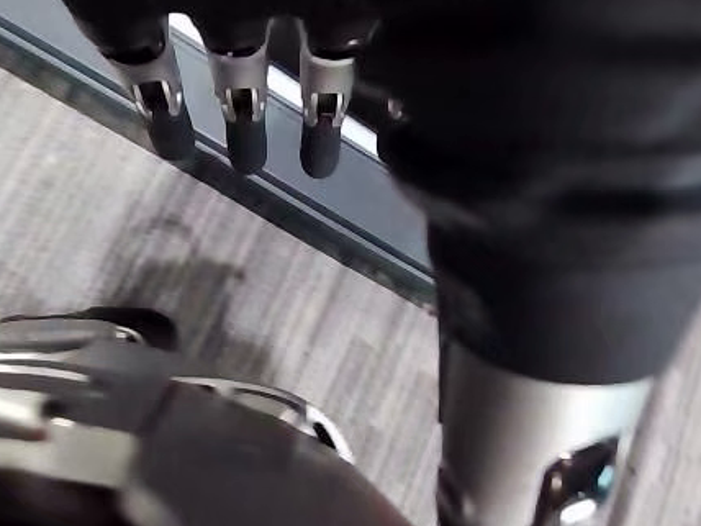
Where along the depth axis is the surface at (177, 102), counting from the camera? ~0.149 m
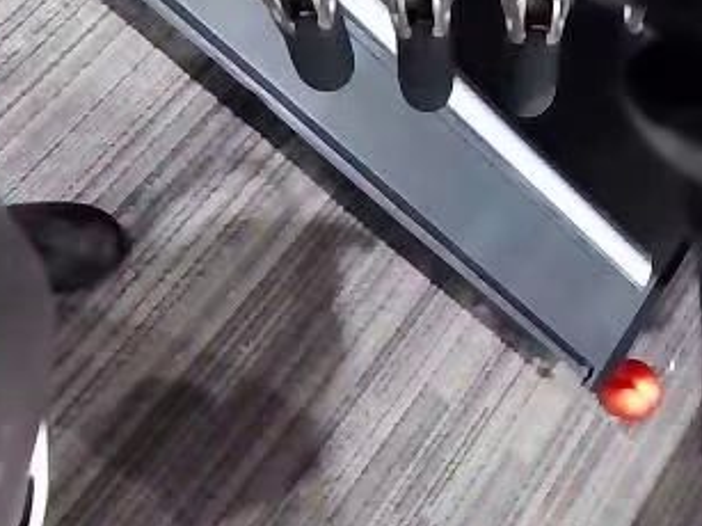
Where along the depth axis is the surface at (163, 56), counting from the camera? ~0.580 m
